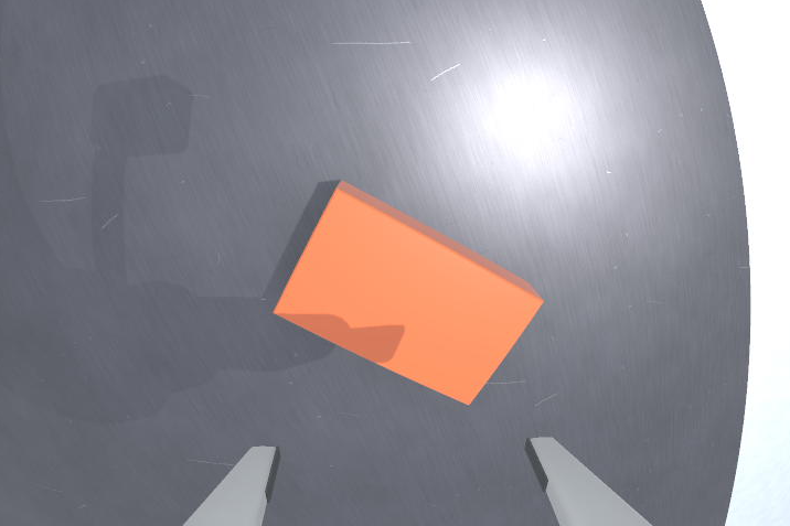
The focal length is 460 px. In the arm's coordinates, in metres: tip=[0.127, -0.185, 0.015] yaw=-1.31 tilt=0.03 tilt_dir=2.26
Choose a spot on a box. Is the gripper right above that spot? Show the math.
Box: at (406, 296)
Where the gripper would land: (396, 307)
Error right in the image ≈ 0.005 m
Error up in the image ≈ 0.006 m
Image right, in the arm's axes = (cos(yaw), sin(yaw)) = (cos(-1.31), sin(-1.31)) = (0.258, -0.966)
Image up, in the arm's axes = (-sin(yaw), cos(yaw)) = (0.966, 0.258)
Move = error right · image right + error up · image up = 0.005 · (0.258, -0.966) + 0.006 · (0.966, 0.258) = (0.007, -0.003) m
Target = tip + move = (0.127, -0.185) + (0.007, -0.003) = (0.134, -0.188) m
Distance to move = √(0.007² + (-0.003)²) = 0.008 m
Lined up (within 0.02 m)? 0.008 < 0.02, so yes
